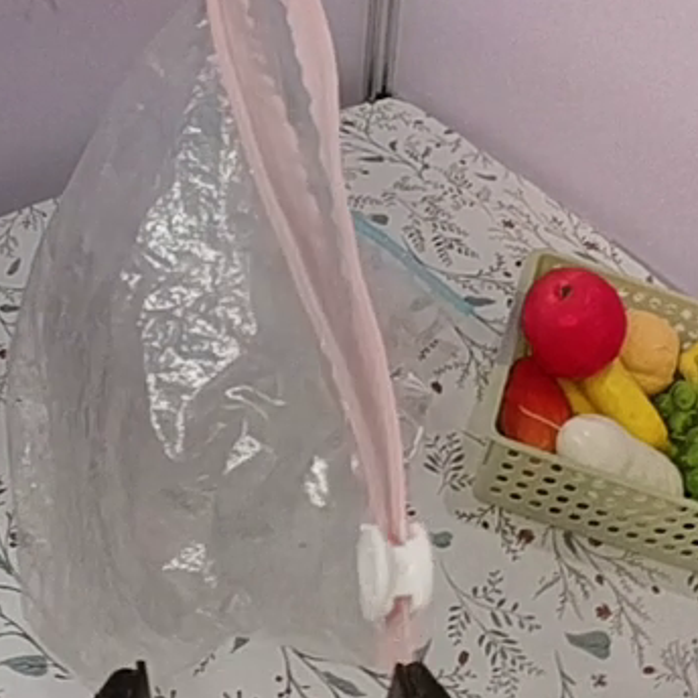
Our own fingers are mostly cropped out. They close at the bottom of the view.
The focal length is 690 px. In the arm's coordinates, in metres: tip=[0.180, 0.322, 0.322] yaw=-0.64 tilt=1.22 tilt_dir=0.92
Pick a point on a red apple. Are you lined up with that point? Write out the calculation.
Red apple: at (575, 315)
Going straight down, the gripper lands: below the image
Offset right in the image ≈ 0.207 m
Offset up in the image ≈ 0.278 m
Image right, in the arm's axes = (cos(yaw), sin(yaw)) = (cos(-0.64), sin(-0.64)) = (0.802, -0.597)
Image up, in the arm's axes = (-sin(yaw), cos(yaw)) = (0.597, 0.802)
Move = offset right · image right + offset up · image up = 0.207 · (0.802, -0.597) + 0.278 · (0.597, 0.802) = (0.332, 0.099) m
Goal = tip + move = (0.180, 0.322) + (0.332, 0.099) = (0.512, 0.421) m
Distance to move = √(0.332² + 0.099²) = 0.346 m
Lined up (within 0.02 m)? 0.346 ≥ 0.02, so no
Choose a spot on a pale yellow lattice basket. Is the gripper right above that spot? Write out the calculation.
Pale yellow lattice basket: at (684, 532)
Going straight down, the gripper lands: below the image
Offset right in the image ≈ 0.276 m
Offset up in the image ≈ 0.150 m
Image right, in the arm's axes = (cos(yaw), sin(yaw)) = (cos(-0.64), sin(-0.64)) = (0.802, -0.597)
Image up, in the arm's axes = (-sin(yaw), cos(yaw)) = (0.597, 0.802)
Move = offset right · image right + offset up · image up = 0.276 · (0.802, -0.597) + 0.150 · (0.597, 0.802) = (0.311, -0.044) m
Goal = tip + move = (0.180, 0.322) + (0.311, -0.044) = (0.491, 0.278) m
Distance to move = √(0.311² + (-0.044)²) = 0.314 m
Lined up (within 0.02 m)? 0.314 ≥ 0.02, so no
